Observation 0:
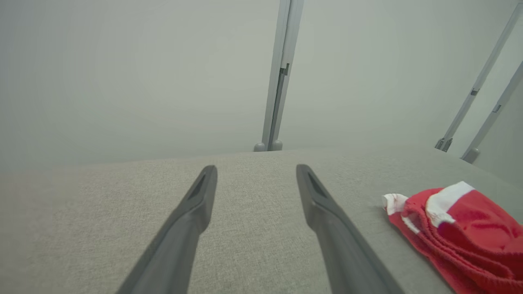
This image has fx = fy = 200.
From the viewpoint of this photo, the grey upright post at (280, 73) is 62.4cm away.
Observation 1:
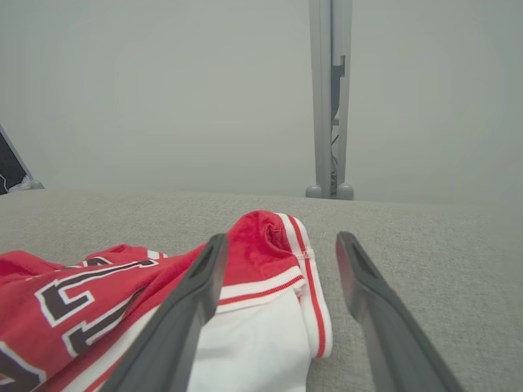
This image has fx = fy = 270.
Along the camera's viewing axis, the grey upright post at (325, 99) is 55.6cm out.
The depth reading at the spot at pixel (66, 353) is 12.6cm.
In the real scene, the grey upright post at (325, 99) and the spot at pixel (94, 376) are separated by 55.6cm, point to point.
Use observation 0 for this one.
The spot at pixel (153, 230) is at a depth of 20.7cm.
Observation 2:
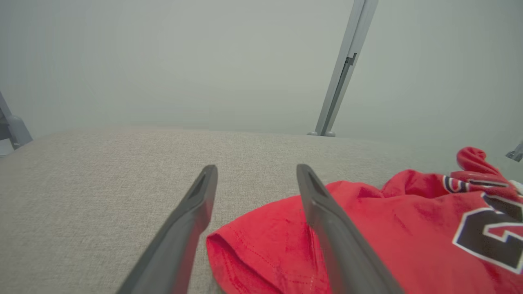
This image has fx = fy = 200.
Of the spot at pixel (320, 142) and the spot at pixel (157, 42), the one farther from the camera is the spot at pixel (157, 42).
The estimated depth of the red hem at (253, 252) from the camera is 16.5cm.
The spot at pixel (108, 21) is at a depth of 48.1cm.
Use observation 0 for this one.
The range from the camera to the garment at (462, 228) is 19.0cm.
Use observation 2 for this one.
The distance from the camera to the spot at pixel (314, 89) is 64.3cm.
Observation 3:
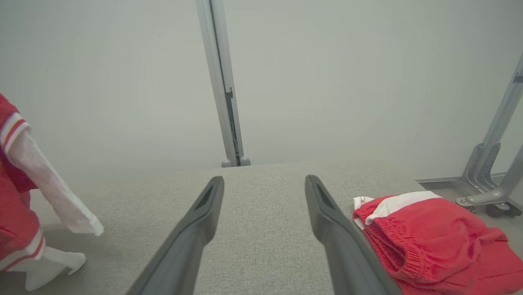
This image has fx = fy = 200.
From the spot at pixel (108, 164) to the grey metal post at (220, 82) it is 56.1cm.
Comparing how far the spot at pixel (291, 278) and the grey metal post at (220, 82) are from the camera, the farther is the grey metal post at (220, 82).
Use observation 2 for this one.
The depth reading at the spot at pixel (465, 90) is 69.1cm.
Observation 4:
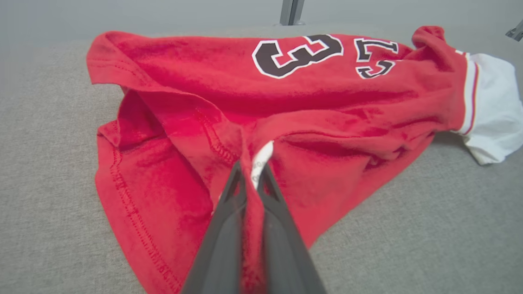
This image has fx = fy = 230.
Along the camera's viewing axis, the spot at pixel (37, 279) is 12.2cm out.
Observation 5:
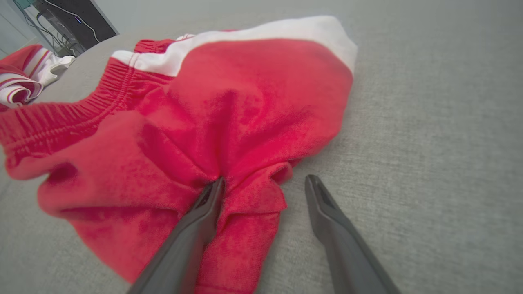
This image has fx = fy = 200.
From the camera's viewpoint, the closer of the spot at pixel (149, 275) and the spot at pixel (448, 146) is the spot at pixel (149, 275).
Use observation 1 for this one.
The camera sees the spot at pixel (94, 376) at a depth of 13.0cm.
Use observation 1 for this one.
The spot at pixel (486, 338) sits 14.9cm from the camera.
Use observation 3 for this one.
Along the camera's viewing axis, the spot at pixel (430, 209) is 25.1cm out.
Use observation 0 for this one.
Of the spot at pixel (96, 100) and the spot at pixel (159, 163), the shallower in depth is the spot at pixel (159, 163).
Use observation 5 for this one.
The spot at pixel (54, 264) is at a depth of 12.6cm.
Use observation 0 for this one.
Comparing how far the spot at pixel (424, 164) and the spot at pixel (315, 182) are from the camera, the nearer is the spot at pixel (315, 182).
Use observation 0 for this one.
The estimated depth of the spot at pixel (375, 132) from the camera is 87.5cm.
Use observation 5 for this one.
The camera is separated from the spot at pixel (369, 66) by 12.7cm.
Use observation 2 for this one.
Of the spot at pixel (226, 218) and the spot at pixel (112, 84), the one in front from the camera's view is the spot at pixel (226, 218).
